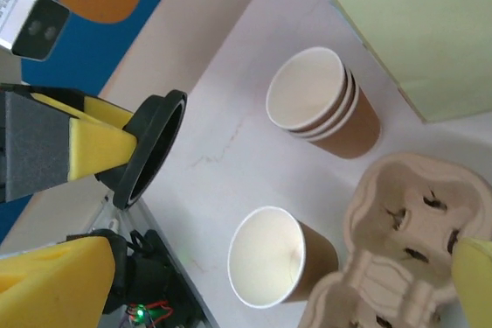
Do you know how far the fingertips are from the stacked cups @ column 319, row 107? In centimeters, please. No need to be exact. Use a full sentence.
Measured at the fingertips, my distance to the stacked cups @ column 319, row 107 is 24cm.
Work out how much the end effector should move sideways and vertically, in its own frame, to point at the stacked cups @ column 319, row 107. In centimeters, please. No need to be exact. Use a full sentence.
The alignment correction needed for the stacked cups @ column 319, row 107 in gripper coordinates is 3cm to the right and 5cm down.
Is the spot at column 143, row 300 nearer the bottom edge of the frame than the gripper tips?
Yes.
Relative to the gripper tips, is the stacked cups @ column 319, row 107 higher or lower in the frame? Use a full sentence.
In the frame, the stacked cups @ column 319, row 107 appears higher than the gripper tips.
